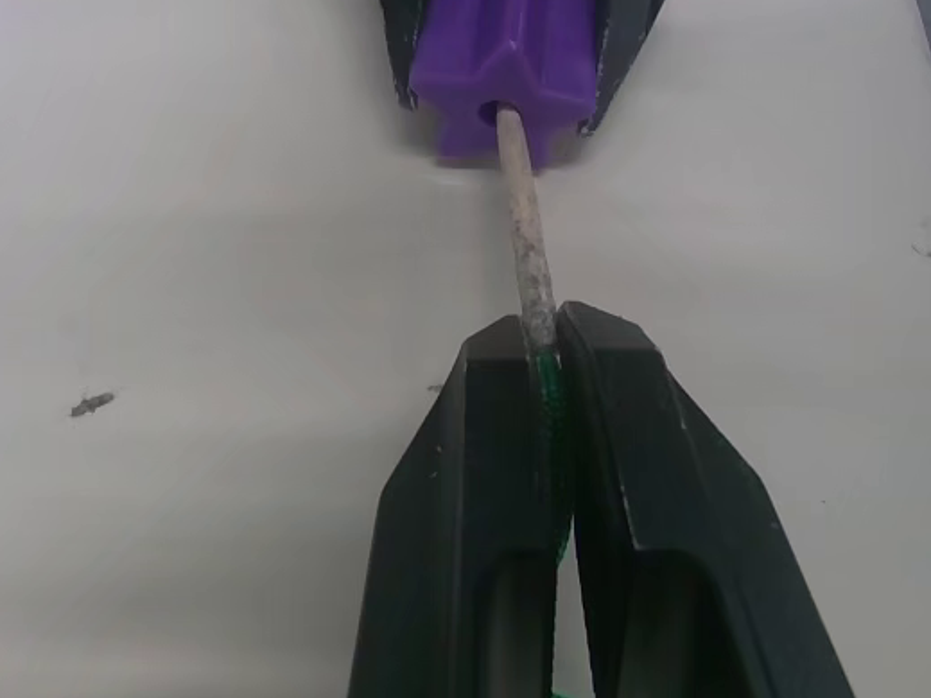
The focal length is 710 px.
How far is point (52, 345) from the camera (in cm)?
12.3
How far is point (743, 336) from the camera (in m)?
0.120
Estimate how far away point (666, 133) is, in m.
0.137
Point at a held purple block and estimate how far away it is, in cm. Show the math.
Position in the image: (503, 54)
Opposite edges: (419, 38), (595, 55)
Apparent size = sqrt((595 - 419)^2 + (55 - 38)^2) = 177 px
Real size ≈ 3.0 cm
Depth = focal length * real size / apparent size = 710 * 3.0 / 177 = 12.0 cm
